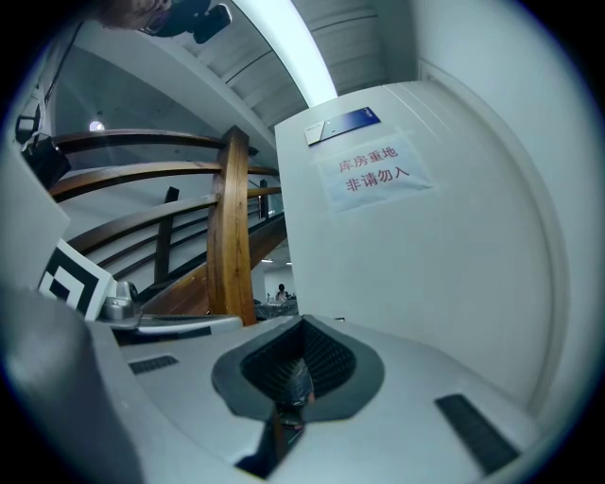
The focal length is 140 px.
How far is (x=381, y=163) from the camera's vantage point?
0.347 meters

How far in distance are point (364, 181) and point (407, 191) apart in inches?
4.68

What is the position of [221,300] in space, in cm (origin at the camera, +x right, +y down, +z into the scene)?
(-32.6, 22.6, 50.1)

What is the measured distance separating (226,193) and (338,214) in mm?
543

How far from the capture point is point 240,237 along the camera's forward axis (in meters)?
0.636

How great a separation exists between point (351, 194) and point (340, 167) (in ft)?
0.326

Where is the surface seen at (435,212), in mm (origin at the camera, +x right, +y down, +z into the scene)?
(323, -77, 273)

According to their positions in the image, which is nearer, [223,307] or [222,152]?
[223,307]

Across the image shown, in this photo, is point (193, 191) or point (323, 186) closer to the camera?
point (323, 186)

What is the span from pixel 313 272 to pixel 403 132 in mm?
519

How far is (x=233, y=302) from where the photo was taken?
51.6cm

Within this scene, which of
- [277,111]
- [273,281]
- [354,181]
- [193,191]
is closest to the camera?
[354,181]

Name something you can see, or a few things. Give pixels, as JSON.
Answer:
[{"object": "key", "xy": [296, 377]}]

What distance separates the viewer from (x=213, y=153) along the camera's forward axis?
1575mm

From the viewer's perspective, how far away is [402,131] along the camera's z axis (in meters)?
0.329

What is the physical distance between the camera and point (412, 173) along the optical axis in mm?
307

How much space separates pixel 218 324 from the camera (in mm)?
115

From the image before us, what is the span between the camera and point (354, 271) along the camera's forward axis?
0.340 m
